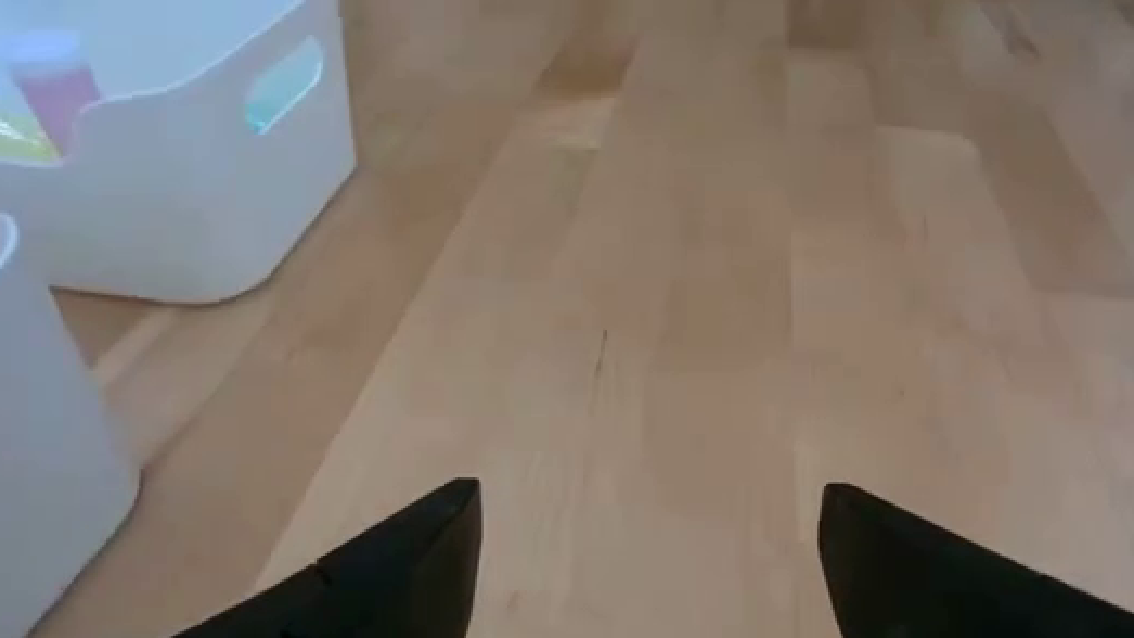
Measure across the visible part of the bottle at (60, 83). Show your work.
Real size ≈ 2.4 cm
Opposite edges: (29, 102), (89, 67)
Apparent size = sqrt((89 - 29)^2 + (102 - 67)^2) = 69 px
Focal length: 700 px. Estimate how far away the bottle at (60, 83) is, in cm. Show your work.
Depth = focal length * real size / apparent size = 700 * 2.4 / 69 = 24.3 cm
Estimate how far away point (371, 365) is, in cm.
23.7
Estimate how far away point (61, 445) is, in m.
0.18
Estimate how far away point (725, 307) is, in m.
0.26
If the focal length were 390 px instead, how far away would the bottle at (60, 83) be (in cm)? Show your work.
Depth = focal length * real size / apparent size = 390 * 2.4 / 69 = 13.6 cm
